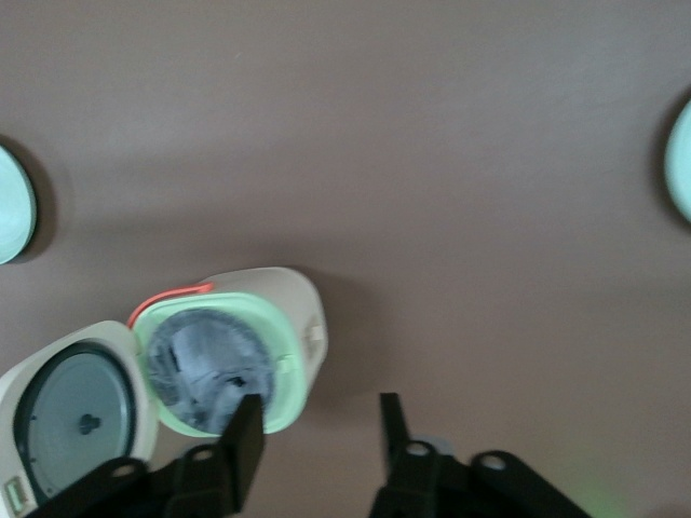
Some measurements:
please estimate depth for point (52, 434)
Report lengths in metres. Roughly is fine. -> 0.36 metres
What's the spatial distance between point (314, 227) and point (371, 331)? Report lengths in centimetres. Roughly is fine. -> 16 centimetres
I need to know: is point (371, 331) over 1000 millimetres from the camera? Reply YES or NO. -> NO
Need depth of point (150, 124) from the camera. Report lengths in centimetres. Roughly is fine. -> 56 centimetres
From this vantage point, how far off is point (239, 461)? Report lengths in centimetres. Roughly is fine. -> 12 centimetres
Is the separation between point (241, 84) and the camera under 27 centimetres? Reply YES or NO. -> NO
